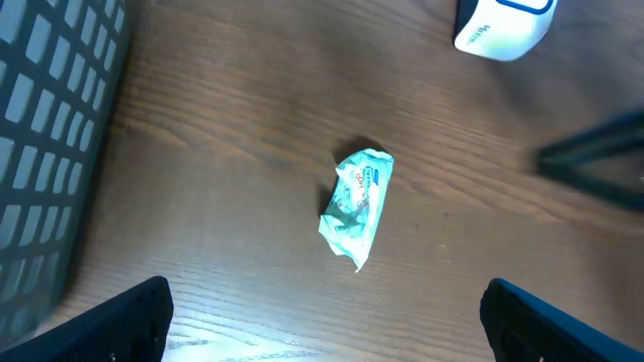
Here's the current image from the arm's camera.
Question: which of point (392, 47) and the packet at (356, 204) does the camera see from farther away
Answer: point (392, 47)

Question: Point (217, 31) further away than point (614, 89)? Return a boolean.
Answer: false

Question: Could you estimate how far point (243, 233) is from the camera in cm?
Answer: 33.4 cm

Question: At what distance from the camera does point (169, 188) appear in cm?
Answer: 32.6 cm

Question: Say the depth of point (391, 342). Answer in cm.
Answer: 34.7 cm

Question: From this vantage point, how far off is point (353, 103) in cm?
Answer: 37.2 cm

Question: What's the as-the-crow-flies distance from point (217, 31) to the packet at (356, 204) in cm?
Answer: 24.0 cm

